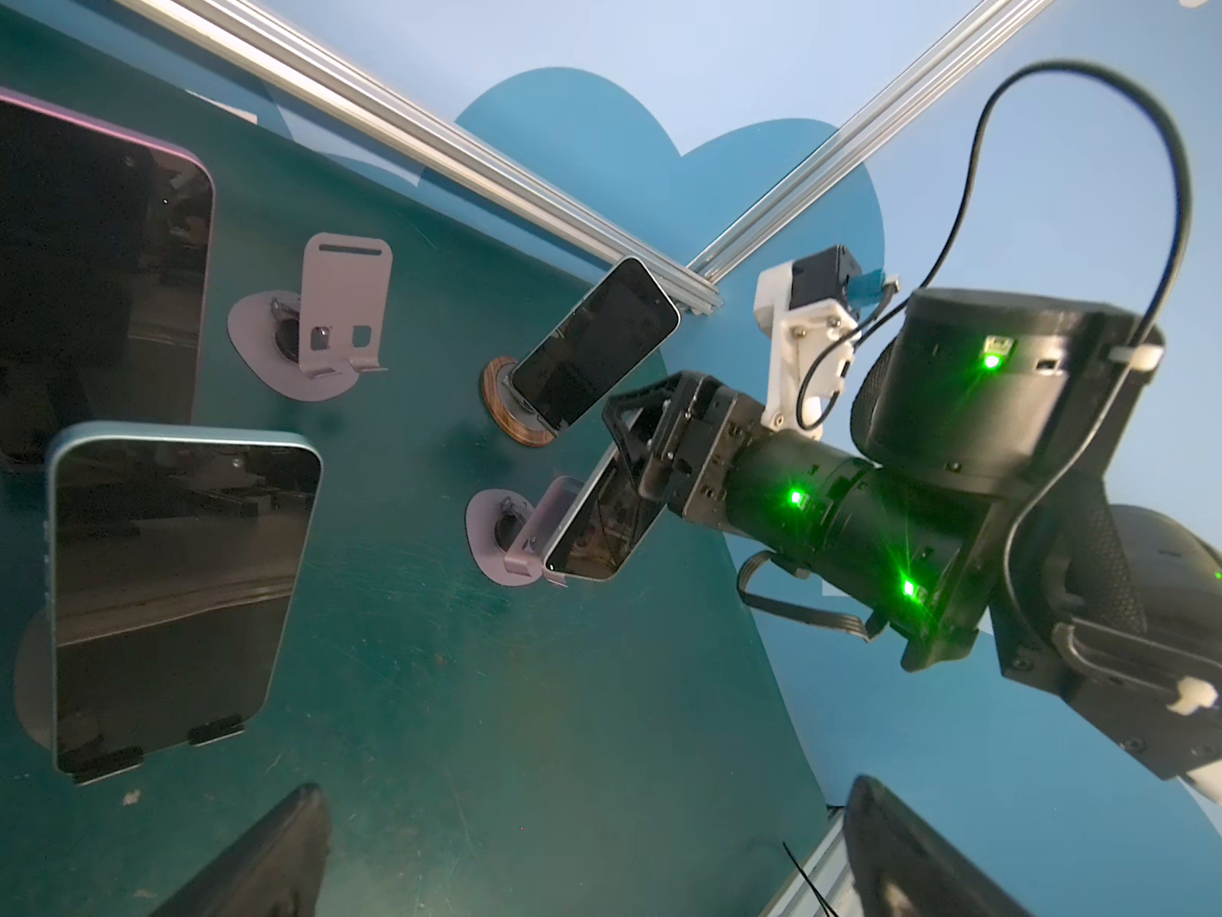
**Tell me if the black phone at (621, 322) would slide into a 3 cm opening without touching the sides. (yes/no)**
No.

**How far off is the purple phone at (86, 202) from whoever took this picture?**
Roughly 18.7 cm.

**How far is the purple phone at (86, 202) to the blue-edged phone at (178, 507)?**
Roughly 12.1 cm.

